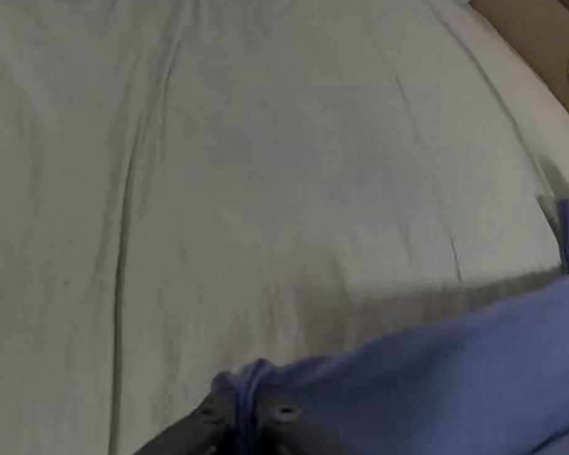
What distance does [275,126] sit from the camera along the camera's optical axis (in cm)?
31.4

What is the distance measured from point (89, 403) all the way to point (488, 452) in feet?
0.930

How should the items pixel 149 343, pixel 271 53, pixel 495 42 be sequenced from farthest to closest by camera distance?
pixel 495 42 → pixel 271 53 → pixel 149 343

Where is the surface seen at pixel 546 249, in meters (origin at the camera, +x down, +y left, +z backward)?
(0.020, -0.304, -0.341)

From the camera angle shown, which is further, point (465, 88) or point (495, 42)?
point (495, 42)

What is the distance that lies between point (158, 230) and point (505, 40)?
3.328 feet

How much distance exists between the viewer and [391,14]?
561mm

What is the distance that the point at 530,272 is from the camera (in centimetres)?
31.2

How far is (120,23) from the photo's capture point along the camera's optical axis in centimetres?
35.7

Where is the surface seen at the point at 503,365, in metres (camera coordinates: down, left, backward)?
(0.107, -0.180, -0.239)

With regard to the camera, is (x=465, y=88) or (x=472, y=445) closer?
(x=472, y=445)

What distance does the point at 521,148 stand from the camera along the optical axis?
1.438 ft

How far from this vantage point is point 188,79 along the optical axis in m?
0.321

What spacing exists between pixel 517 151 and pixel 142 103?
0.475 metres

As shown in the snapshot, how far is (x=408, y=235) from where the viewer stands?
0.288m

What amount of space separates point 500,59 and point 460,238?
0.588 meters

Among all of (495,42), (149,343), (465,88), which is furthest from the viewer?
(495,42)

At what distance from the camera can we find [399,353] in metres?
0.220

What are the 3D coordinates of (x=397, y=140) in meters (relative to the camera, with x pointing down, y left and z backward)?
(-0.089, -0.117, -0.349)

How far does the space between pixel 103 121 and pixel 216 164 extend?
0.358ft

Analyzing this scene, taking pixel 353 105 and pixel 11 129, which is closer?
pixel 11 129

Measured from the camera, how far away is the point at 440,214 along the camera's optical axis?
1.024ft

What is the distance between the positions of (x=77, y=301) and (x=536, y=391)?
1.196ft
